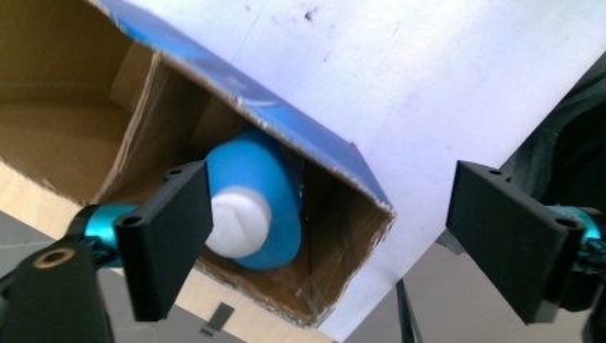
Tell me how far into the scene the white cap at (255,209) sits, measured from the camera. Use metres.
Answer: 0.160 m
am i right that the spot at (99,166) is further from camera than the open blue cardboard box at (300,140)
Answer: Yes
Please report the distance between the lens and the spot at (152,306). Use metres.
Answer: 0.073 m
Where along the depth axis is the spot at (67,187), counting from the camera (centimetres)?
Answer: 17.8 cm
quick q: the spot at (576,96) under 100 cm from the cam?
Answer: Yes
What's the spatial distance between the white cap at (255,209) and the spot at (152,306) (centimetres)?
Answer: 8.9 cm
